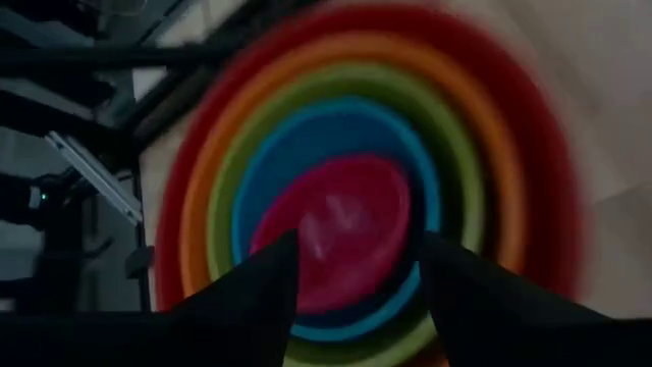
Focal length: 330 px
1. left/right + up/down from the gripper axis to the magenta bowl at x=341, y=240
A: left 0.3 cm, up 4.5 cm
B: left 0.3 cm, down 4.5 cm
B
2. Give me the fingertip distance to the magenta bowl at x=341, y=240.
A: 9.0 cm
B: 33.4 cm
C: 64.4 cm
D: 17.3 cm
A
